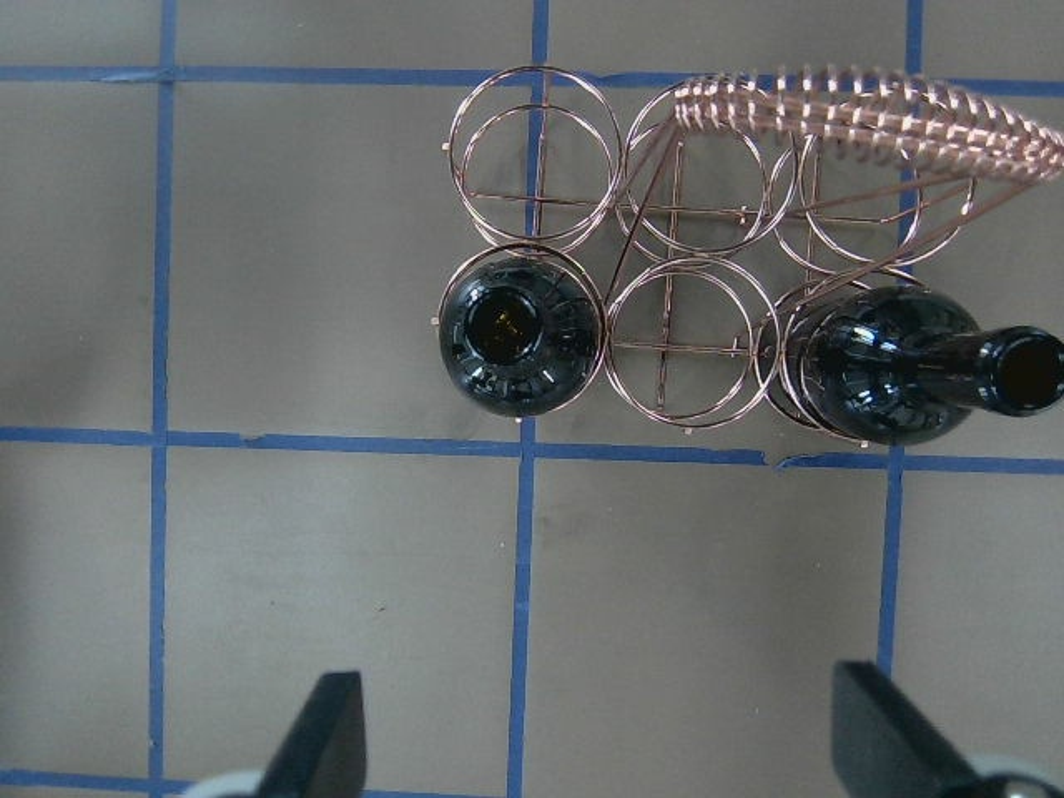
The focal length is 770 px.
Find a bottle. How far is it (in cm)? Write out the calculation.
Location: (891, 364)
Opposite edges: (925, 290), (925, 441)
Size in the image = 441 - 290 = 151 px
Actual size: about 6.5 cm
Distance = focal length * actual size / size in the image = 770 * 6.5 / 151 = 33.1 cm
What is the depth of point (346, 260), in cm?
50.1
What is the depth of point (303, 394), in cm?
50.6
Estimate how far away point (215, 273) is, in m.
0.505
